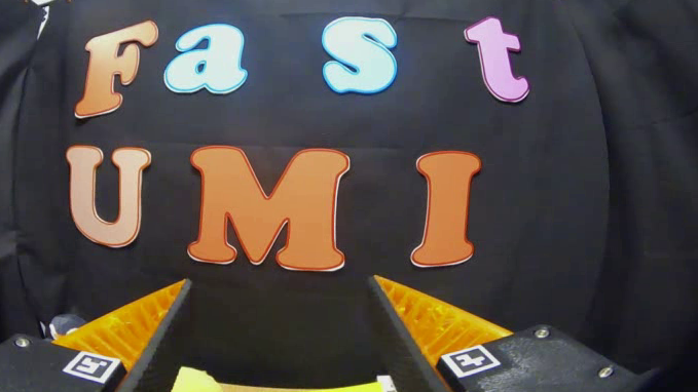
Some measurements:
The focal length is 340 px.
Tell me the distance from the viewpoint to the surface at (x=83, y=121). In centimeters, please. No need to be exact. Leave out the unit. 78
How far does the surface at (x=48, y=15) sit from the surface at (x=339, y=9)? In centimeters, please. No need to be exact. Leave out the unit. 129
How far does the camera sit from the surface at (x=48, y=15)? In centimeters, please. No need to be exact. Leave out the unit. 80
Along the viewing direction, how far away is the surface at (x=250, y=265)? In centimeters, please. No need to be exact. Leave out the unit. 76
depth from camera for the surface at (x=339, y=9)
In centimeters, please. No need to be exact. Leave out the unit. 85
